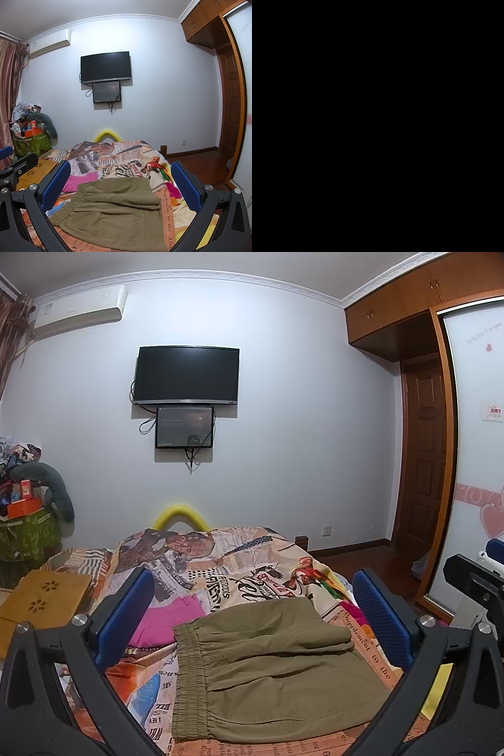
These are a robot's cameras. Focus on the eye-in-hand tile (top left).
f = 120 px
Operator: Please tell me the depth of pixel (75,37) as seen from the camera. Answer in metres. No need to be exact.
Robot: 1.5
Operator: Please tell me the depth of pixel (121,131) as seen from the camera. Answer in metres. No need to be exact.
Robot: 1.8
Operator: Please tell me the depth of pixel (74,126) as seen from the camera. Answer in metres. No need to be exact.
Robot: 1.8
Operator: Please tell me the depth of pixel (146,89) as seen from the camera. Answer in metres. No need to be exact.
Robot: 1.7
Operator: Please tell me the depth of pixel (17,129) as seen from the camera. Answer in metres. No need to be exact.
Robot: 1.4
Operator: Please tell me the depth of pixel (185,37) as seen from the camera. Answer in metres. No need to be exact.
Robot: 1.5
